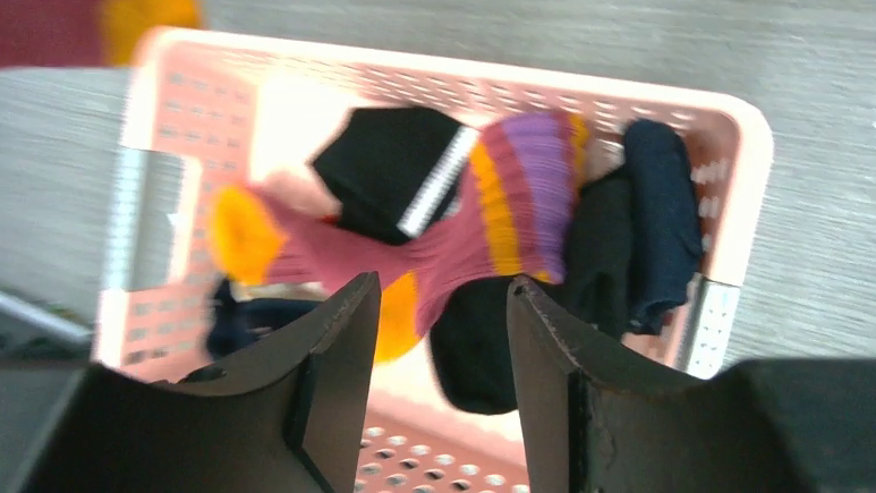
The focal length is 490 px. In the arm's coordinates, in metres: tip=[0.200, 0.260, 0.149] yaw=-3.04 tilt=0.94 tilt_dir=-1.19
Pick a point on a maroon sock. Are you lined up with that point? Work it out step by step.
Maroon sock: pixel (462, 221)
Going straight down, the gripper lands at: (481, 275)
Offset right in the image ≈ -0.012 m
Offset up in the image ≈ 0.021 m
Image right, in the arm's axes = (cos(yaw), sin(yaw)) = (cos(-3.04), sin(-3.04)) = (-0.995, -0.101)
Image up, in the arm's axes = (-sin(yaw), cos(yaw)) = (0.101, -0.995)
Move = offset right * image right + offset up * image up = -0.012 * (-0.995, -0.101) + 0.021 * (0.101, -0.995) = (0.014, -0.020) m
Goal = tip + move = (0.200, 0.260) + (0.014, -0.020) = (0.214, 0.240) m
Length of the move = sqrt(0.014^2 + (-0.020)^2) = 0.024 m
Lined up (within 0.02 m)? 0.024 >= 0.02, so no
